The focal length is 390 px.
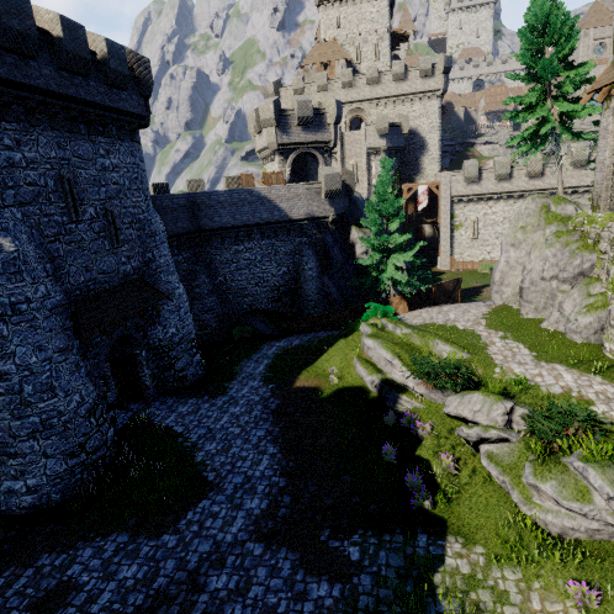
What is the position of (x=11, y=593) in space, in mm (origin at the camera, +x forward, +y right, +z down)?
(10980, -8151, 7862)

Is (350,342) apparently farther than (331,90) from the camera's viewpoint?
No

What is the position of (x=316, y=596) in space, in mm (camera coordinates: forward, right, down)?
(9981, 210, 7078)

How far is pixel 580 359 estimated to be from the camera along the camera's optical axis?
1605 cm

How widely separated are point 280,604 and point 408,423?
26.7 feet

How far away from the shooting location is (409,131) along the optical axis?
156 ft

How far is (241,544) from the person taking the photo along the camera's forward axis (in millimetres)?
11889

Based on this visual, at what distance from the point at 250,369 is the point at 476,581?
51.8ft

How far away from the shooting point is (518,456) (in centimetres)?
1206

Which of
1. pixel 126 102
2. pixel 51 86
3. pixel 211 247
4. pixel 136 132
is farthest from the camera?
pixel 211 247

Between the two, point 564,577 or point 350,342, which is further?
point 350,342

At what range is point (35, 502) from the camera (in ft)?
45.5

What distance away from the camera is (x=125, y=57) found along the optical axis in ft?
57.1

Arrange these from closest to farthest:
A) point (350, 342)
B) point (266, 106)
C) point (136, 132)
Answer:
point (136, 132) < point (350, 342) < point (266, 106)

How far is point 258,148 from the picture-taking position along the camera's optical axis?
117 ft

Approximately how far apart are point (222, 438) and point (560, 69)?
27097mm

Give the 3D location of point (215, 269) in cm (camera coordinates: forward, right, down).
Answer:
(2893, -683, -286)

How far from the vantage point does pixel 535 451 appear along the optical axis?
37.3 ft

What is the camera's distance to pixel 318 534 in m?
12.0

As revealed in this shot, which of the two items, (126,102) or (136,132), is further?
(136,132)

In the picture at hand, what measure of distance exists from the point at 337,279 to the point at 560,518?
73.0 ft

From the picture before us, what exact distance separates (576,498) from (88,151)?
20.8 m

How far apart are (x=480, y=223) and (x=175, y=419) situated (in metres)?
38.4
